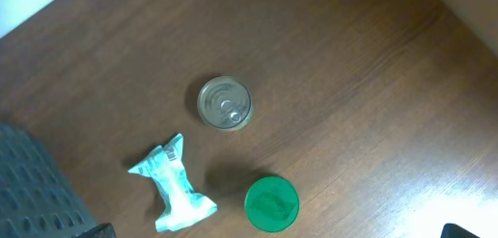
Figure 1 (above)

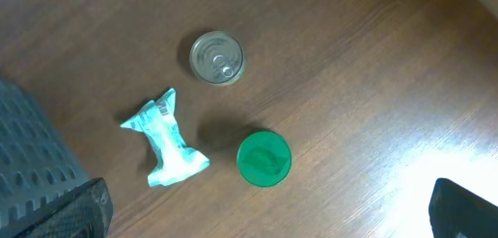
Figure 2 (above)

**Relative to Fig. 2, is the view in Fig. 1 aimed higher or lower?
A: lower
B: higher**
B

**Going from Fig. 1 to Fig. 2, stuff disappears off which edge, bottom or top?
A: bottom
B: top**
B

